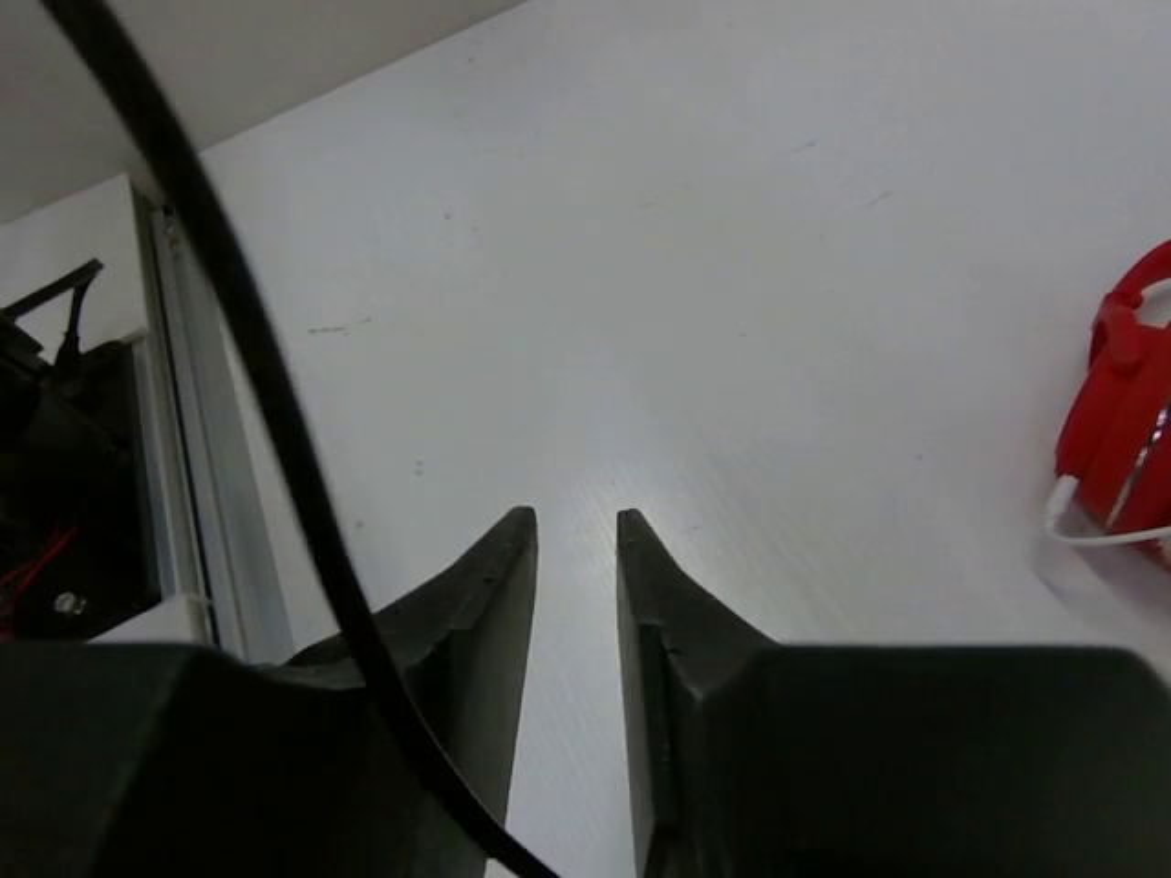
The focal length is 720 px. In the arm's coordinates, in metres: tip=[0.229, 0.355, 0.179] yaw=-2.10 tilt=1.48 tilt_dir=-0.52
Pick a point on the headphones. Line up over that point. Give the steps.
Headphones: at (1111, 449)
Spot straight below the gripper: (668, 715)
Offset right in the image ≈ 0.165 m
Offset up in the image ≈ 0.068 m
Image right, in the arm's axes = (cos(yaw), sin(yaw)) = (cos(-2.10), sin(-2.10)) = (-0.505, -0.863)
Image up, in the arm's axes = (-sin(yaw), cos(yaw)) = (0.863, -0.505)
Move = offset right × image right + offset up × image up = 0.165 × (-0.505, -0.863) + 0.068 × (0.863, -0.505) = (-0.025, -0.177) m
Goal = tip + move = (0.229, 0.355) + (-0.025, -0.177) = (0.204, 0.178) m
Distance to move = √((-0.025)² + (-0.177)²) = 0.179 m
Lined up already (within 0.02 m)? 0.179 ≥ 0.02, so no
